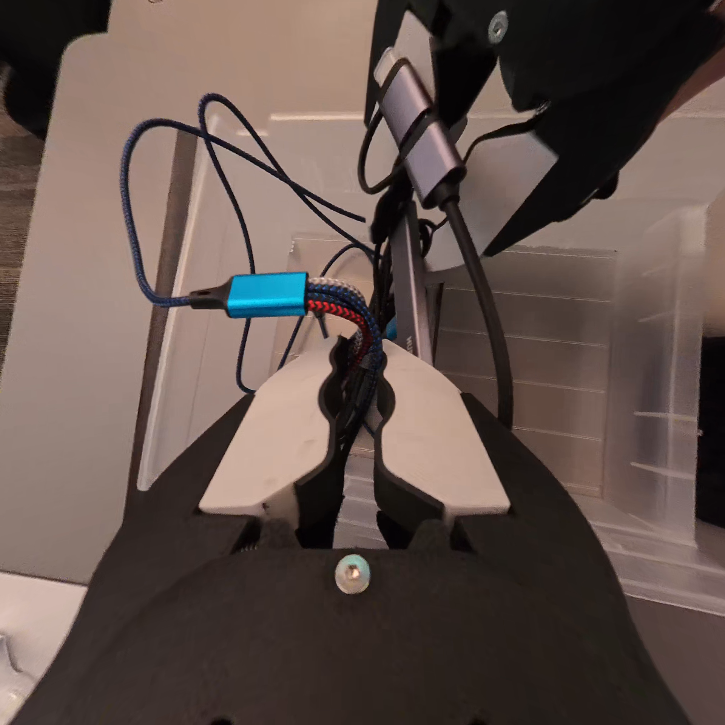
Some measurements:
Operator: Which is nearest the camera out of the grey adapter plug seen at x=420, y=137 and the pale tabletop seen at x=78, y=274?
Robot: grey adapter plug
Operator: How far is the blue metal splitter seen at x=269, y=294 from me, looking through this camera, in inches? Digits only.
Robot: 3.8
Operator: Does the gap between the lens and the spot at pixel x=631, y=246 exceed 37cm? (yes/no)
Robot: No
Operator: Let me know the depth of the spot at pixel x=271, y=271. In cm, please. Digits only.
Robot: 27.1
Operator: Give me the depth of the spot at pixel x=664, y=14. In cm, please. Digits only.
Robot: 6.3
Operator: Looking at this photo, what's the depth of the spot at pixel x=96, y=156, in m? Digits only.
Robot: 0.315
